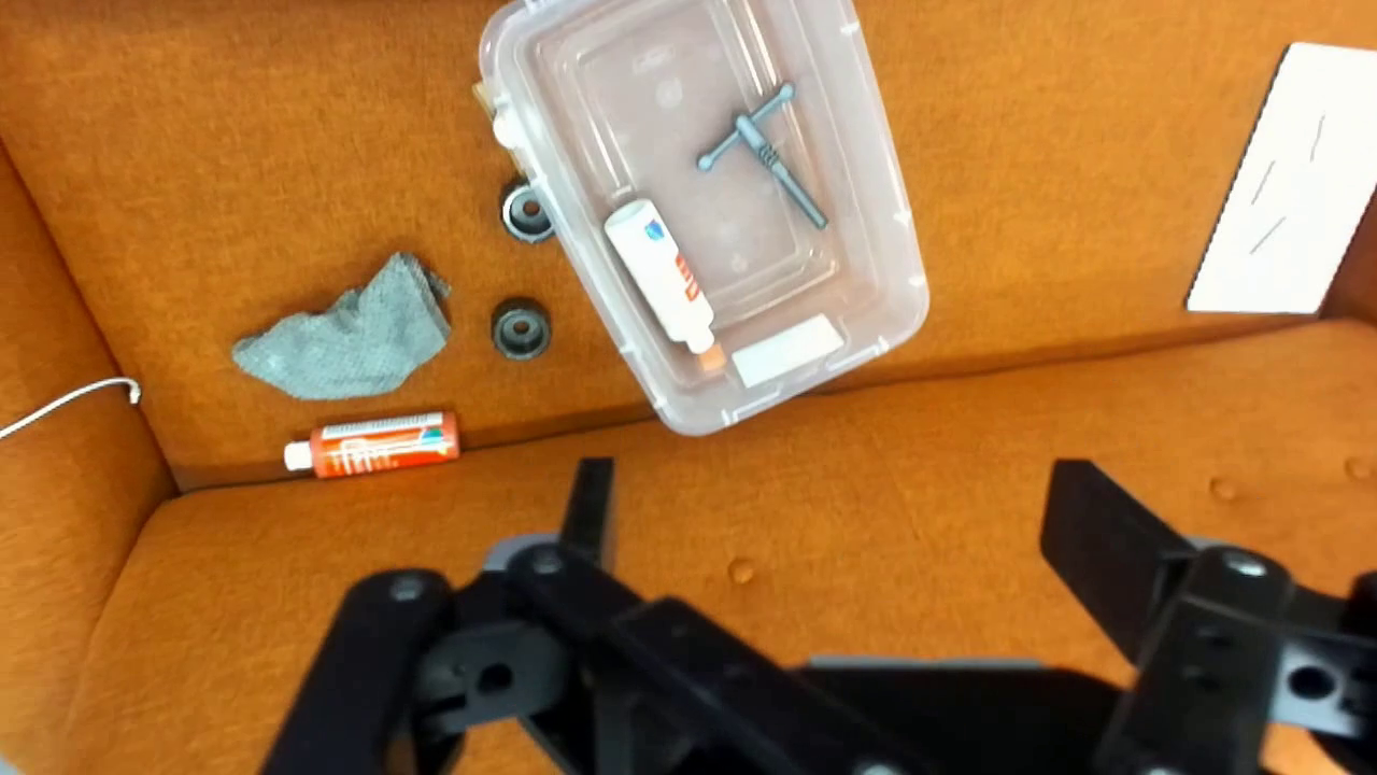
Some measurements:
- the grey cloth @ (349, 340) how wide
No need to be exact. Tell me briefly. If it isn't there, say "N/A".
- Somewhere near 102 mm.
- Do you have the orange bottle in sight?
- Yes.
